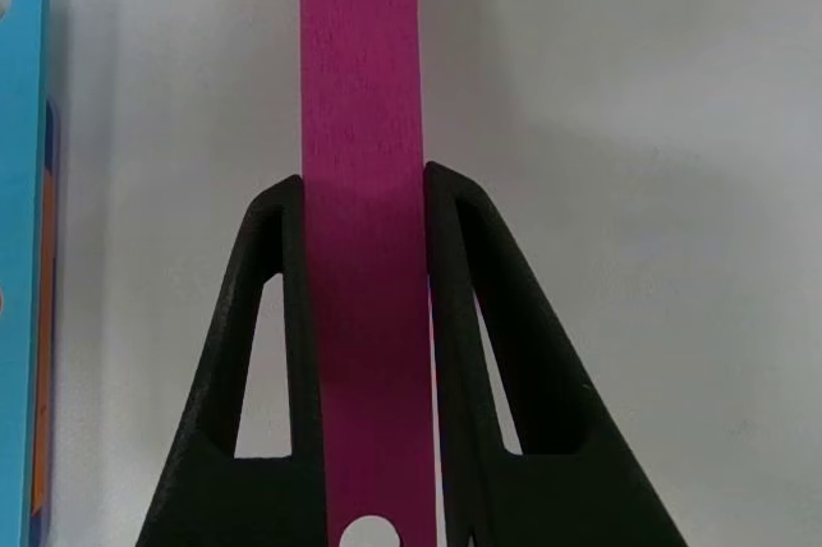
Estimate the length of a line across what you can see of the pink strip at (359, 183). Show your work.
Physical span: about 1.7 cm
Opposite edges: (305, 185), (422, 181)
Apparent span = sqrt((422 - 305)^2 + (185 - 181)^2) = 117 px
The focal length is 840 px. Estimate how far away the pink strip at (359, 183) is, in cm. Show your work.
Depth = focal length * physical span / apparent span = 840 * 1.7 / 117 = 12.2 cm
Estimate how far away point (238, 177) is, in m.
0.14
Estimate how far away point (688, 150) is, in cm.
13.8
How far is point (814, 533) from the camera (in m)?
0.14
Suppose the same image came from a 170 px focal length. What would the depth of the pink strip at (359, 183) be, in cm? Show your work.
Depth = focal length * physical span / apparent span = 170 * 1.7 / 117 = 2.5 cm
